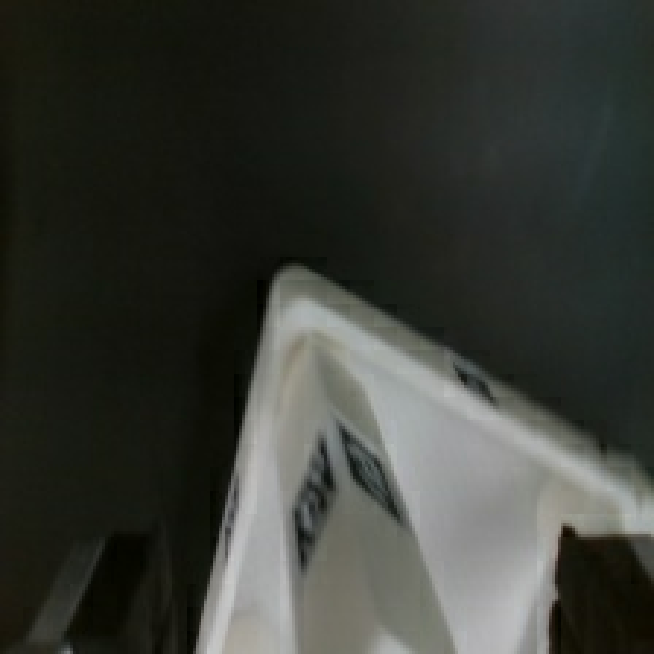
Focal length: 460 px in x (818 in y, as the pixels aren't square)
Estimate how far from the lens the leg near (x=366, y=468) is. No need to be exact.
15 centimetres
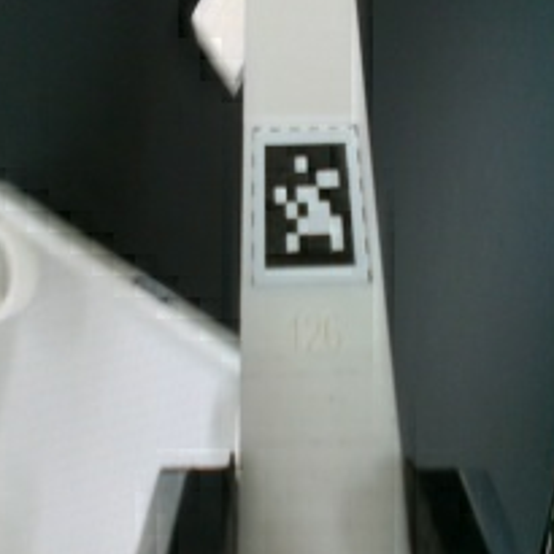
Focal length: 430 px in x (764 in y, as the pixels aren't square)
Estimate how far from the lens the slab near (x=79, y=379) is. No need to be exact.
27 centimetres
